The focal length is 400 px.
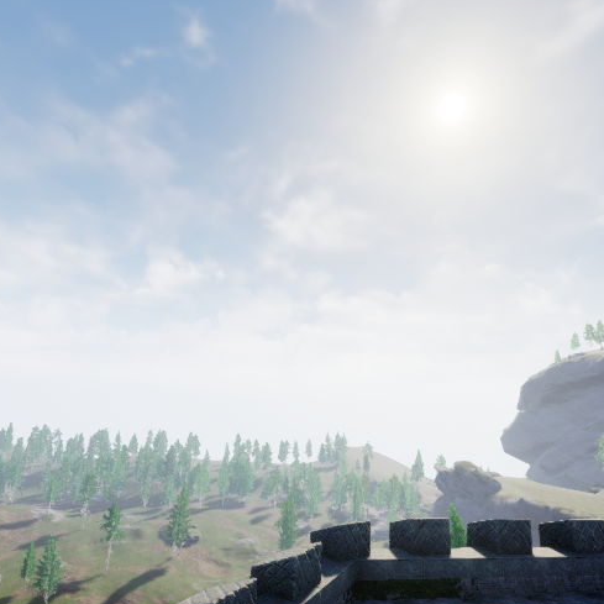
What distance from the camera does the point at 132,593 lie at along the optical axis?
62331mm

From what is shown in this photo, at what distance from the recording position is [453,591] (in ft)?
38.4

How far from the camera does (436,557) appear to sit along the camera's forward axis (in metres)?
11.9

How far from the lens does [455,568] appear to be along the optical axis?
39.0 feet

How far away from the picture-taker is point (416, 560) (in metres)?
11.6

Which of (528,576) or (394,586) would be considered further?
(528,576)

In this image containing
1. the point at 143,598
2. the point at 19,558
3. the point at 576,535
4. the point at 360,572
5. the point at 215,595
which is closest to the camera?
the point at 215,595

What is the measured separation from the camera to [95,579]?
65.0 m

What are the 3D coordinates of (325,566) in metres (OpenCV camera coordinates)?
(0.57, 7.38, 10.44)

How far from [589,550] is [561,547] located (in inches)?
30.9

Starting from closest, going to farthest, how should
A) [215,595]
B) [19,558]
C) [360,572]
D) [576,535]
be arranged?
[215,595] < [360,572] < [576,535] < [19,558]

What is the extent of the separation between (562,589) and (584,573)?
1.00 metres

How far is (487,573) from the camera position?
12.1 metres

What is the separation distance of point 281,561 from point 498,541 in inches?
320

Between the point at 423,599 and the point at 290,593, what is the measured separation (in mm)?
5269

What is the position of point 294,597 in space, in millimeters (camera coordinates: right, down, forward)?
(-214, 6654, 8335)

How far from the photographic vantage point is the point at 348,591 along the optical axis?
1048cm

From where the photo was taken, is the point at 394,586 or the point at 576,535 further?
the point at 576,535

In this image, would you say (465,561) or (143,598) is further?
(143,598)

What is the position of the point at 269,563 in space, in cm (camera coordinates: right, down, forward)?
(-80, 622, 876)

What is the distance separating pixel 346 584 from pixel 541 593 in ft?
22.3

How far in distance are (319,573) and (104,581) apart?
79997 mm

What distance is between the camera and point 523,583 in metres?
12.4
